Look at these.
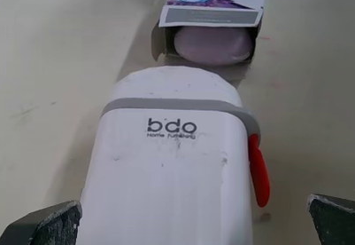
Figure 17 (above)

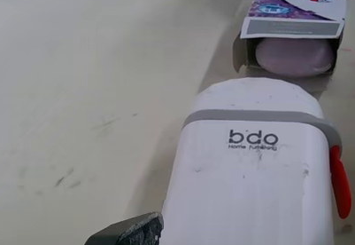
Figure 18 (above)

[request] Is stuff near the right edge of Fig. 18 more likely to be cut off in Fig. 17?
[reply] No
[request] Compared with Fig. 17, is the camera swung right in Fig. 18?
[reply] No
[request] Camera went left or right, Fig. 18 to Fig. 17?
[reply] Right
